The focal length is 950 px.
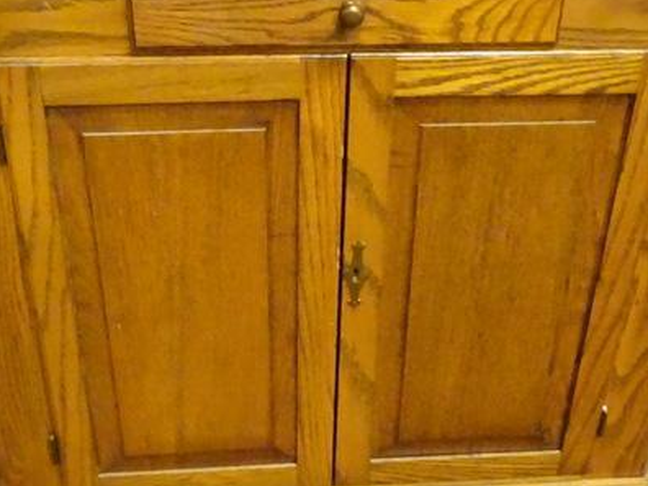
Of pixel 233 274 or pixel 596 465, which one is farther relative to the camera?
pixel 596 465

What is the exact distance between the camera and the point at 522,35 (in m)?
0.90

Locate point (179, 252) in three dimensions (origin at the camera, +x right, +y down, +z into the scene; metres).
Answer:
(-0.16, 0.01, 1.02)

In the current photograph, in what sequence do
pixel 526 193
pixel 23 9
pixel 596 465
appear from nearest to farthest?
1. pixel 23 9
2. pixel 526 193
3. pixel 596 465

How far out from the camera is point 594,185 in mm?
1014

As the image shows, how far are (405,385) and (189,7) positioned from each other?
0.53 m

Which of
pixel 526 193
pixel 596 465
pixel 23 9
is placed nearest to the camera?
pixel 23 9

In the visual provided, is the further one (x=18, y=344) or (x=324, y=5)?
(x=18, y=344)

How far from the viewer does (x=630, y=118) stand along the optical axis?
3.18 ft

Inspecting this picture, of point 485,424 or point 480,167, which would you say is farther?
point 485,424

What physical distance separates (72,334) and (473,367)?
0.46 m

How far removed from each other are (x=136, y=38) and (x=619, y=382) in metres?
0.70

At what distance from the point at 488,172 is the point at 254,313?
30 centimetres

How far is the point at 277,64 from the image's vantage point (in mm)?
905

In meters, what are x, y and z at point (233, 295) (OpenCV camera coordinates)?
(-0.10, 0.06, 1.06)

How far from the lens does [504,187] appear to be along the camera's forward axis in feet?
3.31

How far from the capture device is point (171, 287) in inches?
41.2

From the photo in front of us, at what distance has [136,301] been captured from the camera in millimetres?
1050

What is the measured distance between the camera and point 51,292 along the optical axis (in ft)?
3.35

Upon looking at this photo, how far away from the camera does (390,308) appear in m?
1.09

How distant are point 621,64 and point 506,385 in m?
0.42

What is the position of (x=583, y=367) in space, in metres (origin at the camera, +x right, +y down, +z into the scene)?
(0.31, 0.15, 1.15)

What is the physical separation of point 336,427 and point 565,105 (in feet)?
1.57
